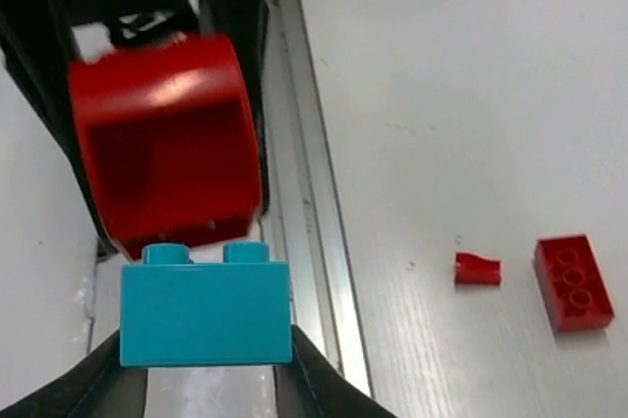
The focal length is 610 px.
Input: Width of the cyan lego please.
[1] 19 mm
[2] 52 mm
[3] 32 mm
Output: [1] 19 mm
Input: what length is the cyan lego
[1] 7 mm
[2] 15 mm
[3] 32 mm
[4] 67 mm
Output: [3] 32 mm
Input: How far is the cyan lego from where the picture was taken?
[1] 115 mm
[2] 210 mm
Output: [1] 115 mm
